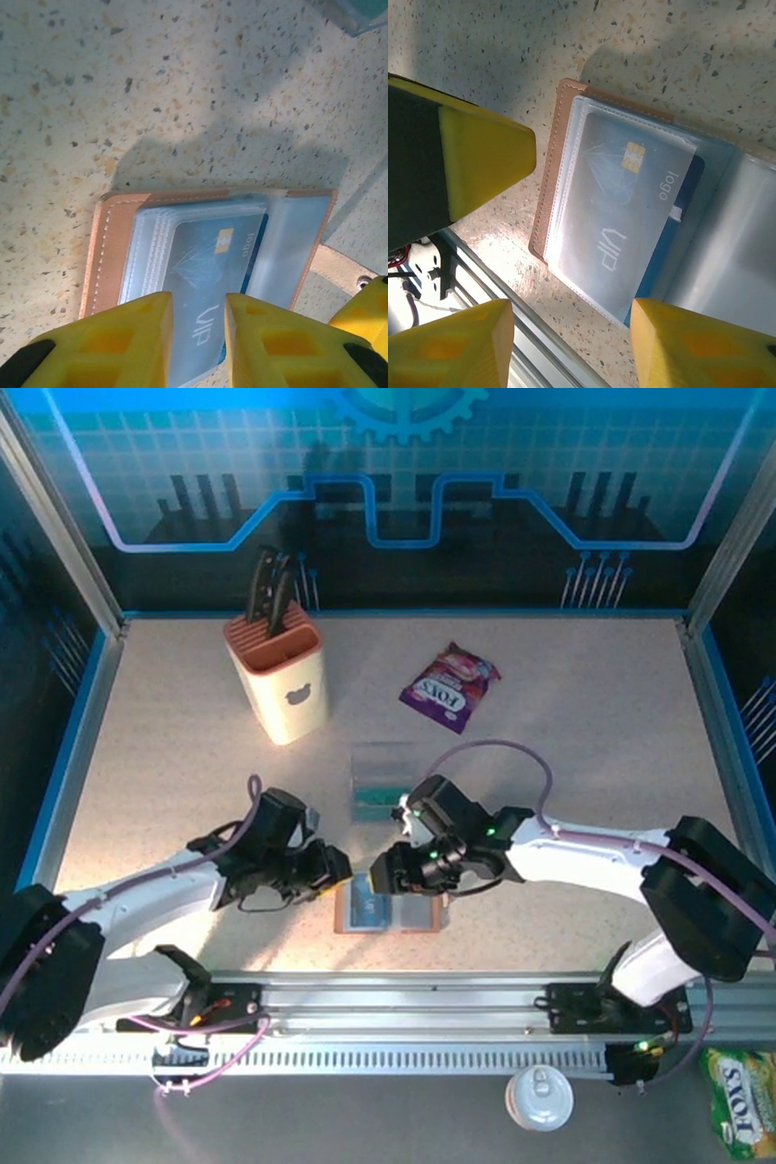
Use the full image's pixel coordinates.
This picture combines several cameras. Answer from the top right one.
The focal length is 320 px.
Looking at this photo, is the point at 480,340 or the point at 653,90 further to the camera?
the point at 653,90

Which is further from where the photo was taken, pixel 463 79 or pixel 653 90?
pixel 463 79

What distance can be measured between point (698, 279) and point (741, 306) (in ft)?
0.055

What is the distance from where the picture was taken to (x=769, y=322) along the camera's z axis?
0.354 ft

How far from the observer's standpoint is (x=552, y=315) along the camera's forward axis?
0.205 meters

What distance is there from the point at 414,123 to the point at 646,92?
0.088m

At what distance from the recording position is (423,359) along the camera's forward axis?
0.197 feet

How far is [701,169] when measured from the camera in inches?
4.31

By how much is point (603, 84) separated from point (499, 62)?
0.075 metres

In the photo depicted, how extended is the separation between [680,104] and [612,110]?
0.085ft

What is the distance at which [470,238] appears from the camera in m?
0.254

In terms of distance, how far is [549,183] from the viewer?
0.175 m

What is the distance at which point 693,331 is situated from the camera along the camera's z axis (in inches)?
2.78

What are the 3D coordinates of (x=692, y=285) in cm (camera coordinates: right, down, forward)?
(4.3, 3.5, 12.4)

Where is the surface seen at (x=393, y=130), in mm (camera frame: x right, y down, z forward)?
(-53, -18, 86)

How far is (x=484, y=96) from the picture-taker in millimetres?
200

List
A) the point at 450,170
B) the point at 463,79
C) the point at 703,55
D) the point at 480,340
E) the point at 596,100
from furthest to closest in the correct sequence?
the point at 463,79 > the point at 596,100 > the point at 703,55 > the point at 450,170 > the point at 480,340
